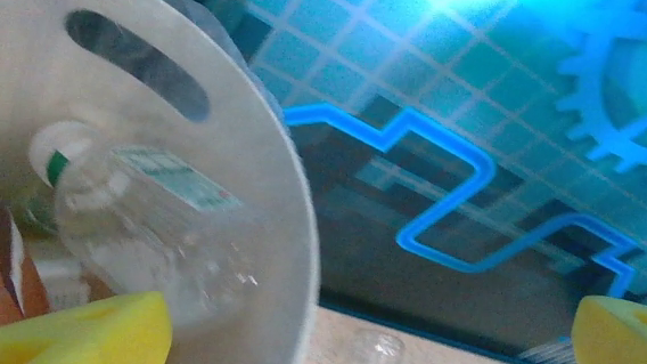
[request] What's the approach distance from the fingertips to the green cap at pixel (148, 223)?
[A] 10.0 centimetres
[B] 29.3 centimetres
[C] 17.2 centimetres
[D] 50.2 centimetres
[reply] [A]
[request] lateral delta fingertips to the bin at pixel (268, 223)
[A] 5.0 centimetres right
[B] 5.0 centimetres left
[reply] [B]
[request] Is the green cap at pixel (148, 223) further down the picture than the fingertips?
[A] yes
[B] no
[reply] [B]
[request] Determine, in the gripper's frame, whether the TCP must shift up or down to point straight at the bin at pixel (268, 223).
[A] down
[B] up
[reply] [A]
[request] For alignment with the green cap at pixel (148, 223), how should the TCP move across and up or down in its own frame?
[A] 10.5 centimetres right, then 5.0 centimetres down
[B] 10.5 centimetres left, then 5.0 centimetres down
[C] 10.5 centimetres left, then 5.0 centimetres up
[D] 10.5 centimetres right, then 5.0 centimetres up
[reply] [B]
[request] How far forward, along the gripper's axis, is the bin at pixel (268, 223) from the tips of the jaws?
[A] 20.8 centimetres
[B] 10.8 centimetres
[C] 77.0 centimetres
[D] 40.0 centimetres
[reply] [B]
